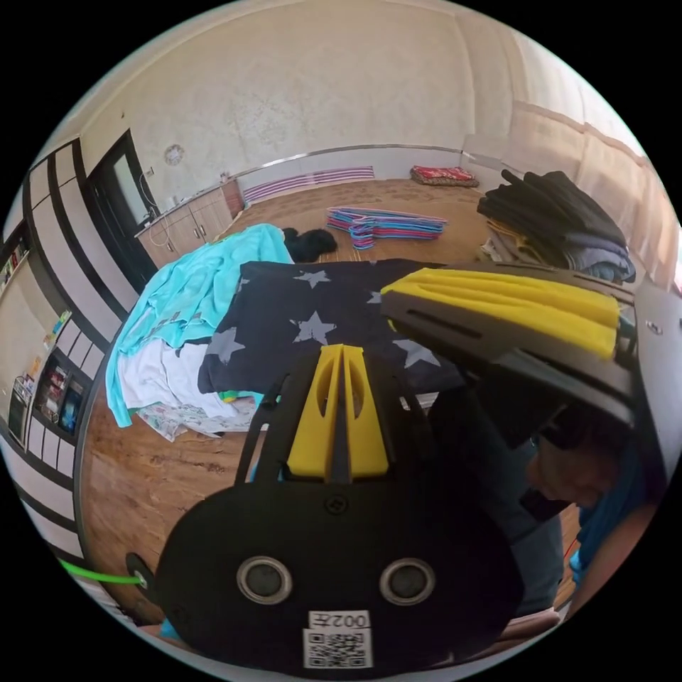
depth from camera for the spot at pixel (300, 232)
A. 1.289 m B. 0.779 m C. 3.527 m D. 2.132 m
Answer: B. 0.779 m
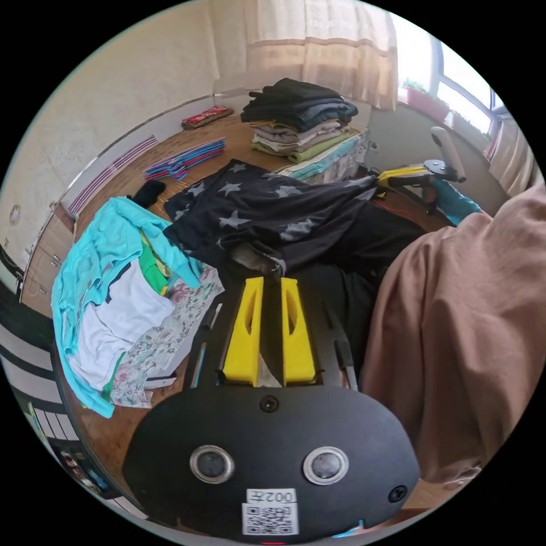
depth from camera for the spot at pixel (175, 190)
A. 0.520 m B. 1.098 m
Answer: A. 0.520 m
